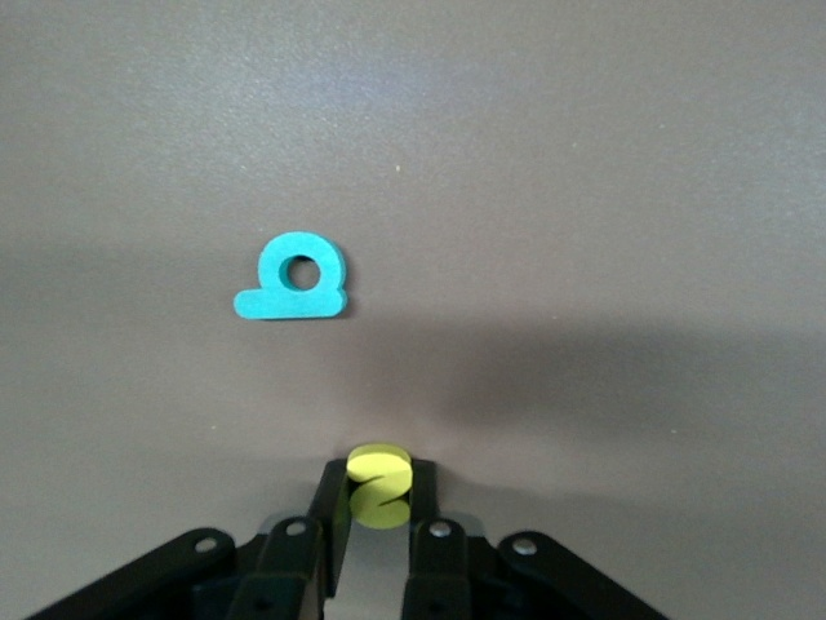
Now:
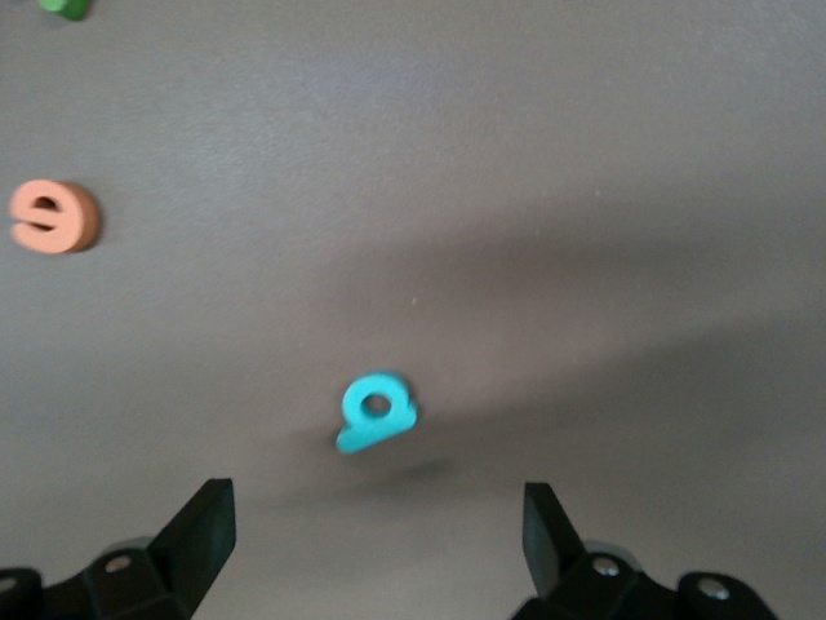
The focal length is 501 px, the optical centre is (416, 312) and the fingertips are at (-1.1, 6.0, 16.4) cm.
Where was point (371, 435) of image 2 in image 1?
[280, 306]
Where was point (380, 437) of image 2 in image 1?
[290, 312]
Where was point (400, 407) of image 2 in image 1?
[328, 286]
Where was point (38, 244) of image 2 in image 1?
out of view
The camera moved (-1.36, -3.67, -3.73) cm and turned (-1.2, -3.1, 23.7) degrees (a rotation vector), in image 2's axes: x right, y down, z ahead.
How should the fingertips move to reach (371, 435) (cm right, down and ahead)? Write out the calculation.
Same point in image 1: (280, 306)
Lens distortion: small
Without the rotation = (280, 306) rotated by (1.2, 3.1, -23.7) degrees = (315, 345)
Disparity in y = 345 − 435 = -90 px
Pixels from centre = 345 − 312 = 33 px
Depth = (focal length × move down − pixels from centre × move ahead) / disparity = (501 × (-3.67) − 33 × (-3.73)) / (-90) = (-1838.67 − (-123.09)) / (-90) = -1715.58 / (-90) = 19.1 cm
Right of the camera = (x − centre x) × depth / focal length = (371 − 416) × 19.1 / 501 = -1.7 cm
Down from the camera = (y − centre y) × depth / focal length = (435 − 312) × 19.1 / 501 = 4.7 cm
Offset = (right, down, depth) − fingertips = (-1.7, 4.7, 19.1) − (-1.1, 6.0, 16.4) = (-0.6, -1.3, 2.7) cm
Between the fingers? no
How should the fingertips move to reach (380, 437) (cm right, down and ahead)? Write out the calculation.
Same point in image 1: (290, 312)
Lens distortion: small
Without the rotation = (290, 312) rotated by (1.2, 3.1, -23.7) degrees = (326, 346)
Disparity in y = 346 − 437 = -91 px
Pixels from centre = 346 − 312 = 34 px
Depth = (focal length × move down − pixels from centre × move ahead) / disparity = (501 × (-3.67) − 34 × (-3.73)) / (-91) = (-1838.67 − (-126.82)) / (-91) = -1711.85 / (-91) = 18.8 cm
Right of the camera = (x − centre x) × depth / focal length = (380 − 416) × 18.8 / 501 = -1.4 cm
Down from the camera = (y − centre y) × depth / focal length = (437 − 312) × 18.8 / 501 = 4.7 cm
Offset = (right, down, depth) − fingertips = (-1.4, 4.7, 18.8) − (-1.1, 6.0, 16.4) = (-0.3, -1.3, 2.4) cm
Between the fingers? no
